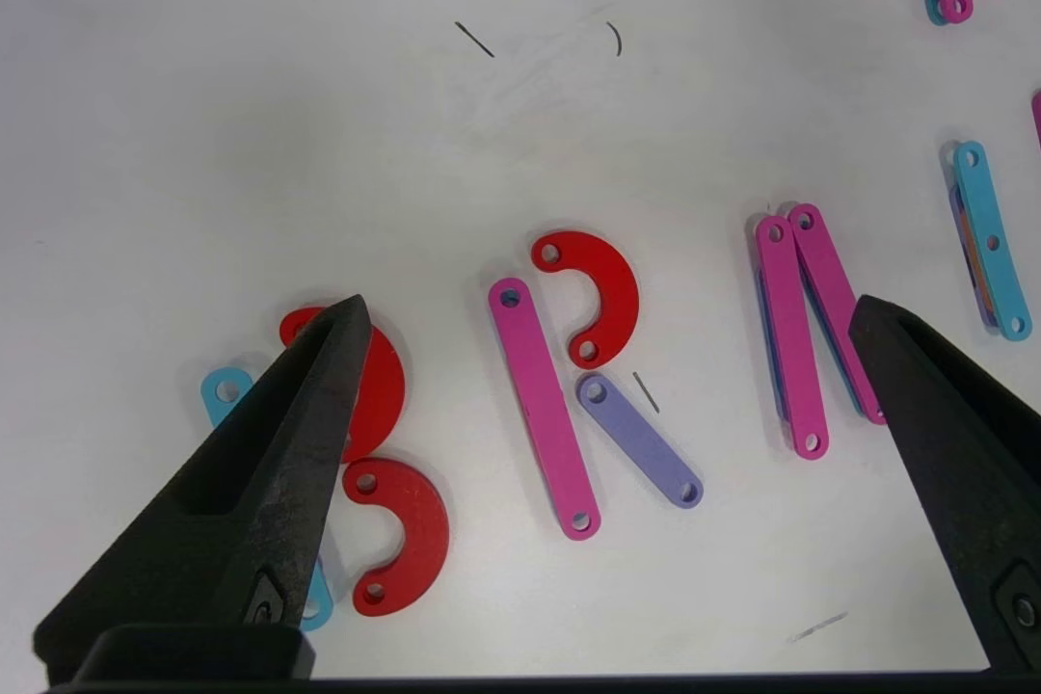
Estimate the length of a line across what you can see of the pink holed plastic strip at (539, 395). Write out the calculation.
True span ≈ 13.1 cm
Edge pixels: (503, 280), (585, 538)
Span in pixels = √((585 − 503)² + (538 − 280)²) = 271 px
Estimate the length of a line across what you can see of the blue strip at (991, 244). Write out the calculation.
True span ≈ 11.9 cm
Edge pixels: (963, 144), (1018, 340)
Span in pixels = √((1018 − 963)² + (340 − 144)²) = 204 px
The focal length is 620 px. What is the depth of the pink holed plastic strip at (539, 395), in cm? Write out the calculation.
Distance from the camera = focal length × true span ÷ span in pixels = 620 × 13.1 ÷ 271 = 30.0 cm
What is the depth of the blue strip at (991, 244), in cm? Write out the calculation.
Distance from the camera = focal length × true span ÷ span in pixels = 620 × 11.9 ÷ 204 = 36.2 cm
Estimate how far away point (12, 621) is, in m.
0.253
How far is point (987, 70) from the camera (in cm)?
37.0
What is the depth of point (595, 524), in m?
0.304
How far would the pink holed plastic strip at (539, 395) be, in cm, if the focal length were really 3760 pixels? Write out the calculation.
Distance from the camera = focal length × true span ÷ span in pixels = 3760 × 13.1 ÷ 271 = 181.8 cm
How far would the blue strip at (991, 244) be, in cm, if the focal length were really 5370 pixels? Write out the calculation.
Distance from the camera = focal length × true span ÷ span in pixels = 5370 × 11.9 ÷ 204 = 313.2 cm
